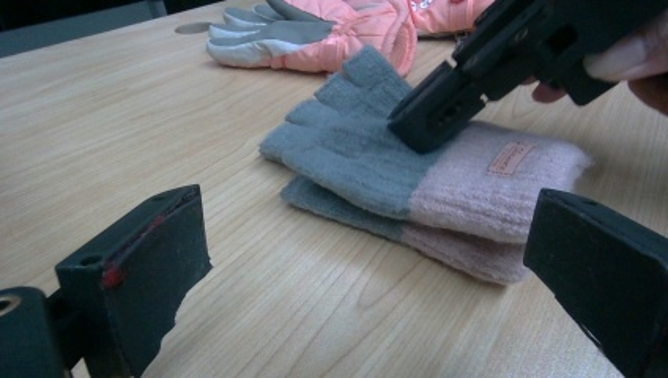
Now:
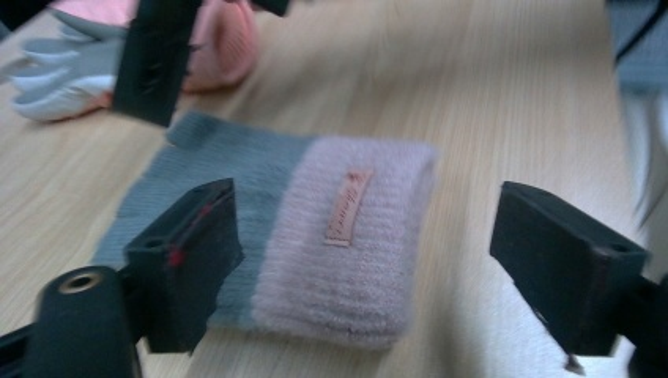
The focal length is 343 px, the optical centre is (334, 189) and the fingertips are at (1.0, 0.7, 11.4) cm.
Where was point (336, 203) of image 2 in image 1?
[502, 152]
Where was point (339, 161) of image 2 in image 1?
[506, 134]
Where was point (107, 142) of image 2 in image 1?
[271, 90]
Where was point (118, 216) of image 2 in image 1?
[289, 121]
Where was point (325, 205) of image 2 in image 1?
[489, 154]
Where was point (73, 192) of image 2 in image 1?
[236, 114]
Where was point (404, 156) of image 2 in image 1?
[563, 145]
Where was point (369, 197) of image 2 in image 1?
[534, 154]
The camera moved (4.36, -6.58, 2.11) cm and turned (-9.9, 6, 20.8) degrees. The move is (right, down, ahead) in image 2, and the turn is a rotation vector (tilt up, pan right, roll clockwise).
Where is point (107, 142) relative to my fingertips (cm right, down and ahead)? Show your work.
In image 1: (271, 90)
Lens distortion: small
Without the rotation = (271, 90) rotated by (9.9, -6, -20.8) degrees = (183, 58)
Parallax in y = 58 - 142 = -84 px
Pixels from centre = 58 - 189 = -131 px
Depth = (focal length * move down - pixels from centre * move ahead) / parallax = (343 * (-6.58) - (-131) * 2.11) / (-84) = (-2256.94 - (-276.41)) / (-84) = -1980.53 / (-84) = 23.6 cm
Right of the camera = (x - centre x) * depth / focal length = (107 - 334) * 23.6 / 343 = -15.6 cm
Down from the camera = (y - centre y) * depth / focal length = (142 - 189) * 23.6 / 343 = -3.2 cm
Offset = (right, down, depth) - fingertips = (-15.6, -3.2, 23.6) - (1.0, 0.7, 11.4) = (-16.6, -3.9, 12.2) cm
Is that point where the fingertips would close? no
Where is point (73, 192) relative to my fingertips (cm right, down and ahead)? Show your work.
In image 1: (236, 114)
Lens distortion: small
Without the rotation = (236, 114) rotated by (9.9, -6, -20.8) degrees = (157, 97)
Parallax in y = 97 - 192 = -95 px
Pixels from centre = 97 - 189 = -92 px
Depth = (focal length * move down - pixels from centre * move ahead) / parallax = (343 * (-6.58) - (-92) * 2.11) / (-95) = (-2256.94 - (-194.12)) / (-95) = -2062.82 / (-95) = 21.7 cm
Right of the camera: about -16.7 cm
Down from the camera: about 0.2 cm
Offset = (right, down, depth) - fingertips = (-16.7, 0.2, 21.7) - (1.0, 0.7, 11.4) = (-17.7, -0.5, 10.3) cm
Is that point where the fingertips would close? no
